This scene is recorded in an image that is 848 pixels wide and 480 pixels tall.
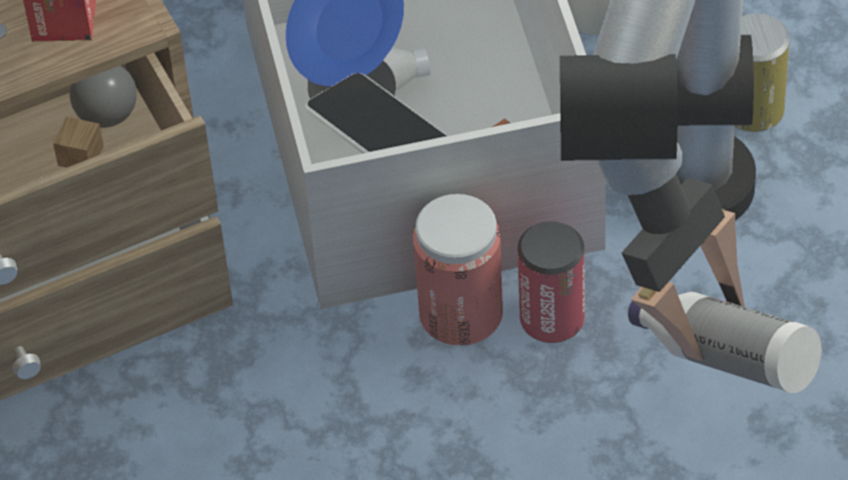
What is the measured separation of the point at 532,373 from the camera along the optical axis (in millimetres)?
3129

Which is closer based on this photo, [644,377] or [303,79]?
[644,377]

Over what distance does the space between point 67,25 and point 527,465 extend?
617 millimetres

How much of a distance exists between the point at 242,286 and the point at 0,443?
30.0 cm

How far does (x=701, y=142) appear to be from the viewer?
10.339 feet

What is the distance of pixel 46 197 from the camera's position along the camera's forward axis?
2.928 m

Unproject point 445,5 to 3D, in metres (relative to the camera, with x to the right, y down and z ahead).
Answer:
(0.024, -0.257, 3.435)

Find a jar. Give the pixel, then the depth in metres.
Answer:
(458, 270), 3.050 metres

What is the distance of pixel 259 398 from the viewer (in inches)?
123.02

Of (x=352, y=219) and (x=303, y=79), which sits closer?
(x=352, y=219)

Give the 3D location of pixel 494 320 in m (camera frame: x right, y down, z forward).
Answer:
(0.071, 0.081, 3.142)

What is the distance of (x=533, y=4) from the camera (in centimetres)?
330.3

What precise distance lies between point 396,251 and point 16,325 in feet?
1.276

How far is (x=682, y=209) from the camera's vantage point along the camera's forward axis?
8.971 ft

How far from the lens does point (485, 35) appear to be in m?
3.406

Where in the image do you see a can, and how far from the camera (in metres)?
(551, 281), 3.065 metres

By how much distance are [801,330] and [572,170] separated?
41.2 cm

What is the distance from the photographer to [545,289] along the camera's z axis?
307.6cm
